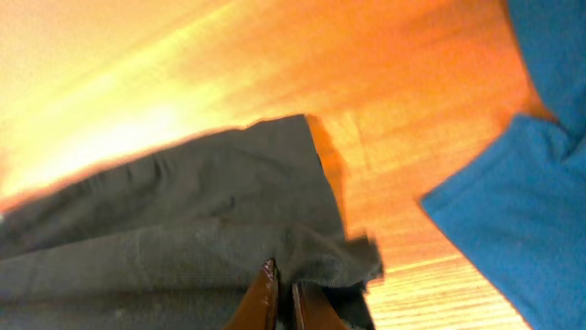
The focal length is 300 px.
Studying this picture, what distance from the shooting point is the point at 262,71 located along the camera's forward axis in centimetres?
48.9

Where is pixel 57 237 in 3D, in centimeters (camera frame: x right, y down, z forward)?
(-40.6, 12.9, 51.2)

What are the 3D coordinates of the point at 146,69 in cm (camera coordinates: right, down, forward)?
(-28.4, -18.6, 58.2)

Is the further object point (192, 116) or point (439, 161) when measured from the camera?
point (192, 116)

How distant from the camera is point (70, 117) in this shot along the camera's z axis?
0.637 m

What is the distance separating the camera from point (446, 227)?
0.360 m

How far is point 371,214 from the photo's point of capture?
39.4 centimetres

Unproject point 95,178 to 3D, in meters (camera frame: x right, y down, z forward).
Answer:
(-0.354, 0.026, 0.536)

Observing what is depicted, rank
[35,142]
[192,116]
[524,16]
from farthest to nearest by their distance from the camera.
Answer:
[35,142] → [192,116] → [524,16]

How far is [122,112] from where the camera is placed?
0.585 metres

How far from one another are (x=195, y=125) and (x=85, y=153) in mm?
271

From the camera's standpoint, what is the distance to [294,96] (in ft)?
1.514

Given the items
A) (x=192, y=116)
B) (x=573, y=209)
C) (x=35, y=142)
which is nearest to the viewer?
(x=573, y=209)

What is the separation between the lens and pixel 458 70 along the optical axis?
0.387 m

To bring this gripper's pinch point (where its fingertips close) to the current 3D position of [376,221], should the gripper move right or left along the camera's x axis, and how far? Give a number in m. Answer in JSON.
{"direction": "right", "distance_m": 0.114}

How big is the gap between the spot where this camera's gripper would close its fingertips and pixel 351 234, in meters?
0.320

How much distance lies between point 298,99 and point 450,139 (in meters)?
0.219

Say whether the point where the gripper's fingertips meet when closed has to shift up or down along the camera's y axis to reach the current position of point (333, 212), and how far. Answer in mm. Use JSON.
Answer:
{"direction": "down", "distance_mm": 31}

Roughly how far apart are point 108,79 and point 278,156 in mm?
434

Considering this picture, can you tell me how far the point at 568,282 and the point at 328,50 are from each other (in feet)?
1.326

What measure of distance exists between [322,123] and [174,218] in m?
0.273

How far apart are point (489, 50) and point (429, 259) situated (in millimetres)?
276

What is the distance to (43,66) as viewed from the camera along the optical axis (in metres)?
0.558

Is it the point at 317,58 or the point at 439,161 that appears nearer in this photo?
the point at 439,161

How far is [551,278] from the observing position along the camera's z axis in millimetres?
313

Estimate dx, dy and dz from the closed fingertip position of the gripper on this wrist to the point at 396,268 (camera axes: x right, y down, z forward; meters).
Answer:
(0.134, 0.096, 0.278)
